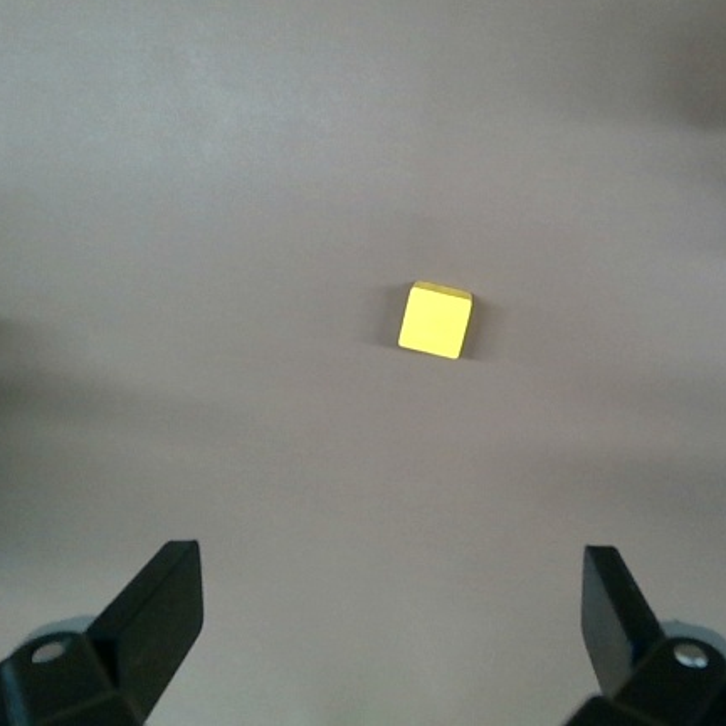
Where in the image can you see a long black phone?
I can't tell, because I don't see any long black phone.

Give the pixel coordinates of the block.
<437, 320>

